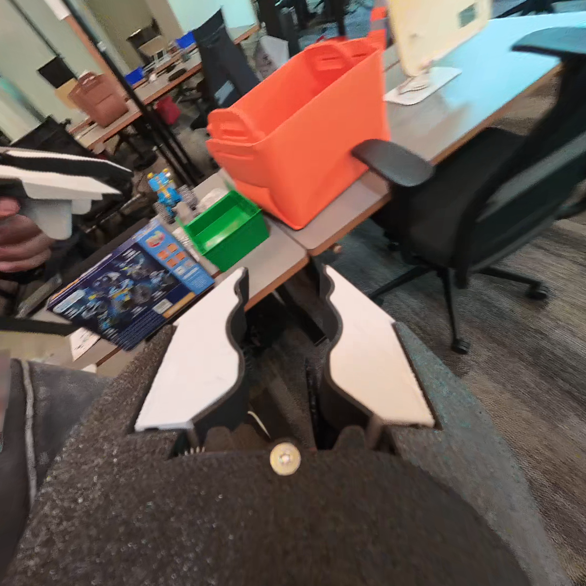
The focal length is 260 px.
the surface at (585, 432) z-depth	0.831 m.
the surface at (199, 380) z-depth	0.071 m.
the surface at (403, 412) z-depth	0.064 m.
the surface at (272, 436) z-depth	1.126 m.
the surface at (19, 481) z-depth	0.192 m.
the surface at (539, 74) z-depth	0.784 m.
